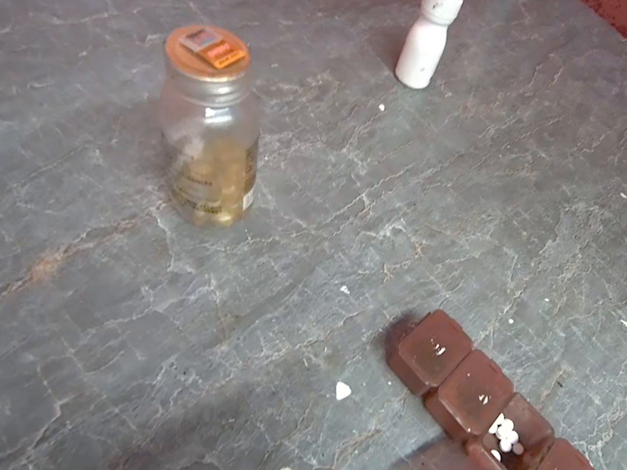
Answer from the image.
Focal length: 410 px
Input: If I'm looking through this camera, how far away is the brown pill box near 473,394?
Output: 19.9 centimeters
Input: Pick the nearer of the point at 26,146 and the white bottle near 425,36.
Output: the point at 26,146
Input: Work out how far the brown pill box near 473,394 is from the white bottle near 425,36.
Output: 28.5 centimeters
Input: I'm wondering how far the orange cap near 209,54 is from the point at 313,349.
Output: 14.6 centimeters
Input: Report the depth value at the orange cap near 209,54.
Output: 19.6 centimeters
